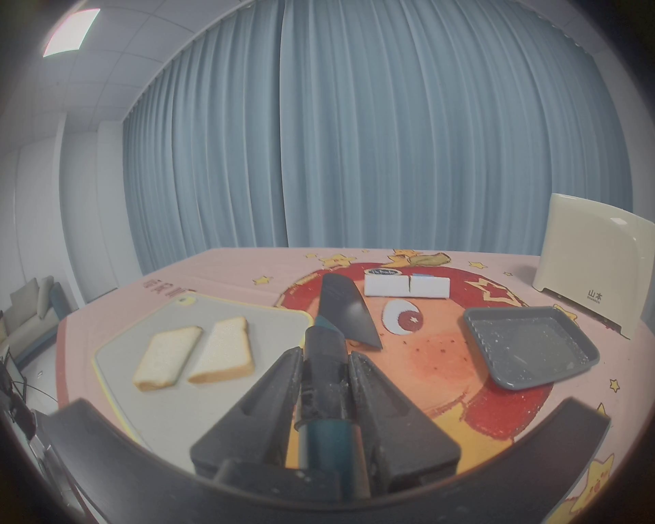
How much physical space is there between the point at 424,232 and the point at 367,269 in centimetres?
70.2

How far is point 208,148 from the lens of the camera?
3.388 feet

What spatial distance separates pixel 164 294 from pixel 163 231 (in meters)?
1.95

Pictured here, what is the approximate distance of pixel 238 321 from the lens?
0.18 meters

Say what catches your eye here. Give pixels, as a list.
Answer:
- bread halves (166,355)
- dark grey tray-like plate (529,345)
- knife (348,308)

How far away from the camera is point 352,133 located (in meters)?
0.79

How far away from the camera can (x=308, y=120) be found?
2.730ft

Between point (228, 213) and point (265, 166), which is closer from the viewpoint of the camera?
point (265, 166)

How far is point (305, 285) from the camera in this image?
0.943ft

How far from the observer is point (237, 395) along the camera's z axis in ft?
0.34

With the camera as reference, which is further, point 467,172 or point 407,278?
point 467,172

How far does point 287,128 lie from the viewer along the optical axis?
84.3 centimetres

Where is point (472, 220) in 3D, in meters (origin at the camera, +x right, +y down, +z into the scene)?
(0.758, -0.212, 0.746)

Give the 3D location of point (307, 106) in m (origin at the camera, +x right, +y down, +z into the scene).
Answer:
(-0.107, -0.884, 0.807)

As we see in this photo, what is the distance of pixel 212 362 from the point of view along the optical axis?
0.407ft

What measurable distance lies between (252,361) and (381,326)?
0.13 meters

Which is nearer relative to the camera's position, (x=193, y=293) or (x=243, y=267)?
(x=193, y=293)

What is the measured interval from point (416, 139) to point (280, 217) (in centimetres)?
86.7
